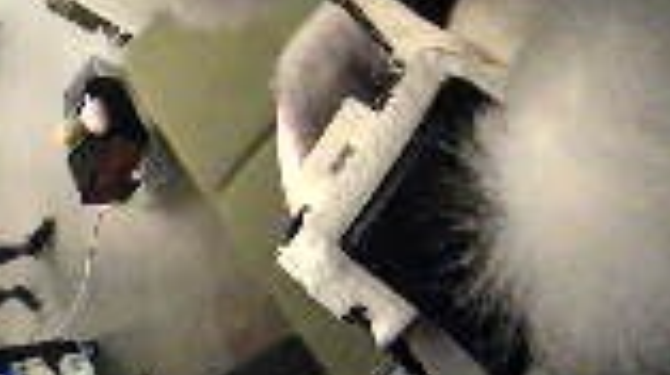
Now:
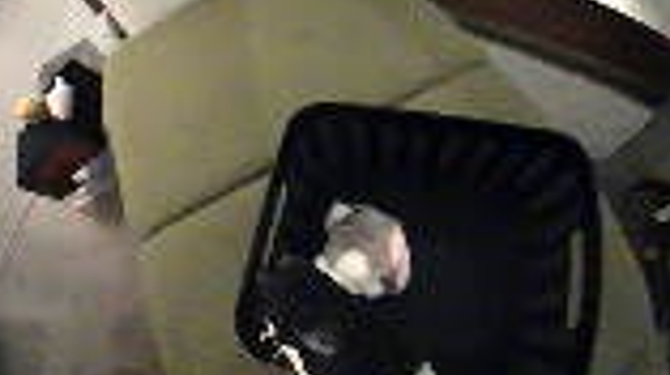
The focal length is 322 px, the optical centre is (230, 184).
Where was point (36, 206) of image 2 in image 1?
[104, 218]
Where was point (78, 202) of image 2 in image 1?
[142, 199]
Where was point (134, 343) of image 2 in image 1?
[235, 306]
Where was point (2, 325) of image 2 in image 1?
[107, 338]
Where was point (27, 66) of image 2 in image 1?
[47, 102]
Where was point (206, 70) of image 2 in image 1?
[219, 31]
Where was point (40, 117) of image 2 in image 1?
[80, 138]
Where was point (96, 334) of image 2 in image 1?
[197, 310]
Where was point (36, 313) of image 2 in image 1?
[136, 312]
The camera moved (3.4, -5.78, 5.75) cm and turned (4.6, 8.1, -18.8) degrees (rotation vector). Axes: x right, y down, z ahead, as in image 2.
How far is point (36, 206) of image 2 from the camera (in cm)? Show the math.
Match in image 1: (104, 218)
Lens distortion: too large to triangulate
Depth ≈ 140.8 cm
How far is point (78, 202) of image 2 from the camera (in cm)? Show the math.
Match in image 1: (142, 199)
Lens distortion: too large to triangulate
Depth ≈ 130.3 cm
